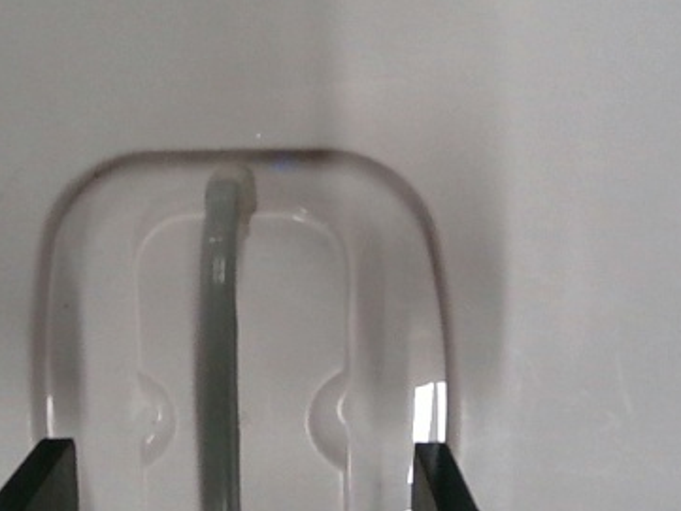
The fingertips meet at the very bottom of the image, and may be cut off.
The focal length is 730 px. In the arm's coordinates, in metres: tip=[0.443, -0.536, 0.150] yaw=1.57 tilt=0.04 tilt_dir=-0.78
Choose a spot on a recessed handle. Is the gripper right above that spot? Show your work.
Recessed handle: at (225, 398)
Spot straight below the gripper: (245, 481)
Offset right in the picture ≈ -0.004 m
Offset up in the picture ≈ 0.021 m
Picture right, in the arm's axes = (cos(yaw), sin(yaw)) = (cos(1.57), sin(1.57)) = (0.001, 1.000)
Picture up, in the arm's axes = (-sin(yaw), cos(yaw)) = (-1.000, 0.001)
Move = offset right * picture right + offset up * picture up = -0.004 * (0.001, 1.000) + 0.021 * (-1.000, 0.001) = (-0.021, -0.004) m
Goal = tip + move = (0.443, -0.536) + (-0.021, -0.004) = (0.422, -0.540) m
Length of the move = sqrt((-0.021)^2 + (-0.004)^2) = 0.021 m
Lined up (within 0.02 m)? 0.021 >= 0.02, so no
